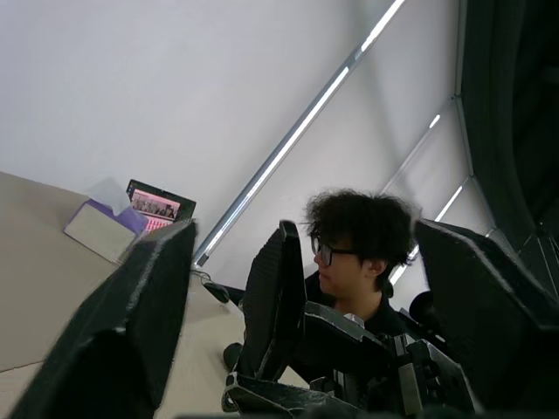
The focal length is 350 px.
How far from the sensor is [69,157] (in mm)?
815

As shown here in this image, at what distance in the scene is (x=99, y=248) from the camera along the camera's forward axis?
21.49 inches

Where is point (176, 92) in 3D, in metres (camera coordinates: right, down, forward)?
(-0.271, -0.305, 0.907)

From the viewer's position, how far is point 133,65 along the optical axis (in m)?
0.810

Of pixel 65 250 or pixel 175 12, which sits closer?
pixel 65 250

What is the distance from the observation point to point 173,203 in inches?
34.00

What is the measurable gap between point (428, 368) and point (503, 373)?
0.096 metres

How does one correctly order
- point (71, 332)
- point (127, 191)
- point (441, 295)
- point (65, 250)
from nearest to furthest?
1. point (71, 332)
2. point (441, 295)
3. point (65, 250)
4. point (127, 191)

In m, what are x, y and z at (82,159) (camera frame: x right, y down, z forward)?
(-0.482, -0.121, 0.838)

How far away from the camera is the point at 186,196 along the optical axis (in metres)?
1.076

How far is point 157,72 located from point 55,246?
1.788 feet

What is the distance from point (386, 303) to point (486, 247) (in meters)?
0.881

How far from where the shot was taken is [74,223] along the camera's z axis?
0.539 meters

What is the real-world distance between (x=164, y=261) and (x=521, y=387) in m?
0.075

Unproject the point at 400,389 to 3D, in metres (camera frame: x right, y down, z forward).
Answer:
(0.052, 0.079, 0.149)

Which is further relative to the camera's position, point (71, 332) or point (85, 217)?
point (85, 217)

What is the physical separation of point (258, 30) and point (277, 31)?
6.6 centimetres

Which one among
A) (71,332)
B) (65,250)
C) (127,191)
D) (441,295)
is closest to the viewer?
(71,332)

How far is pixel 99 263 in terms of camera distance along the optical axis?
0.514 meters

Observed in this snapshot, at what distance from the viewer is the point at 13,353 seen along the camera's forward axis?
28.6cm

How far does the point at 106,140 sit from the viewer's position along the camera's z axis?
857mm

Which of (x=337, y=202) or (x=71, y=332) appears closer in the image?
(x=71, y=332)

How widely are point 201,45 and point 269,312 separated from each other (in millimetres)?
909
